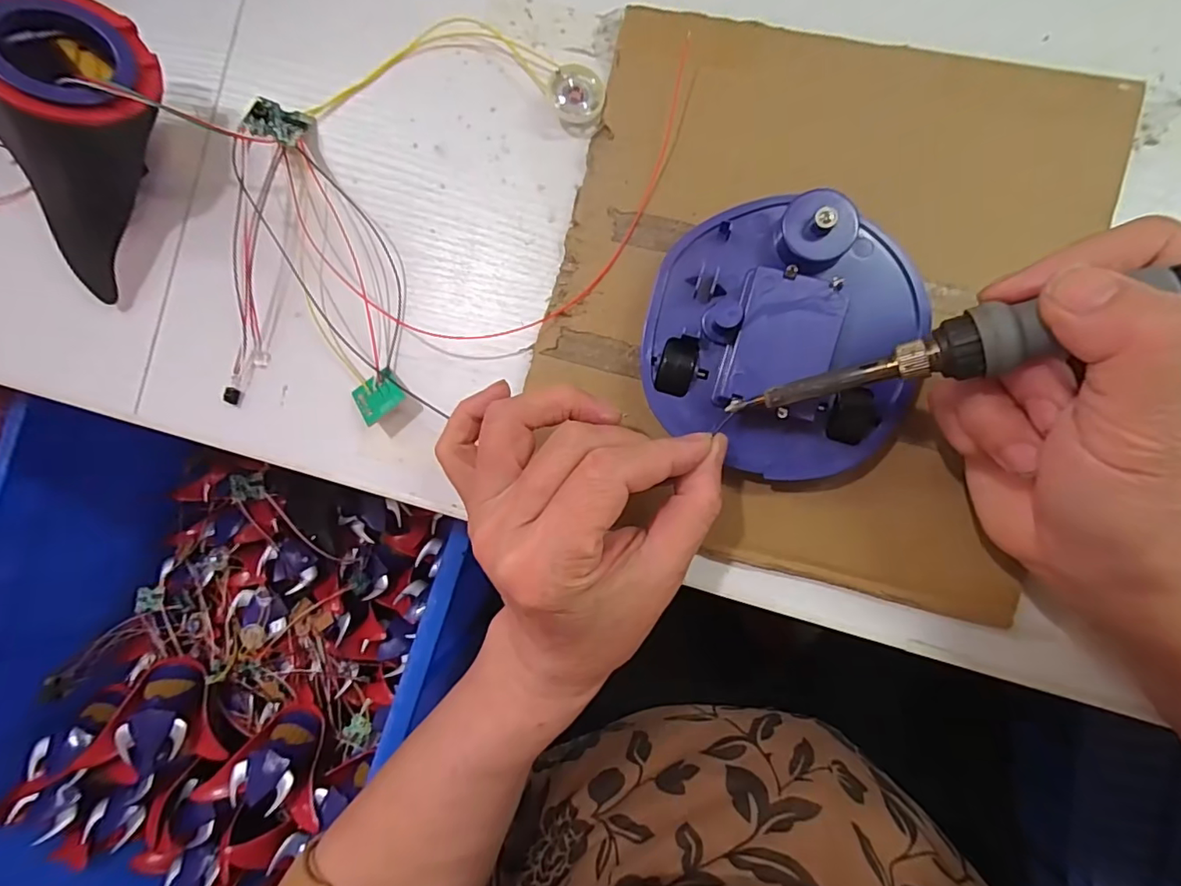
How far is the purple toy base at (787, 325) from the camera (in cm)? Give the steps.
Edge pixels: (785, 194), (785, 482)
Physical span ≈ 11.5 cm
Apparent span = 482 - 194 = 288 px
Focal length ≈ 540 px
Depth = focal length · physical span / apparent span = 540 · 11.5 / 288 = 21.6 cm
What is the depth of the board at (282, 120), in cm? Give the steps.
Edge pixels: (247, 110), (308, 134)
Physical span ≈ 3.0 cm
Apparent span = √((308 - 247)² + (134 - 110)²) = 66 px
Depth = focal length · physical span / apparent span = 540 · 3.0 / 66 = 24.5 cm
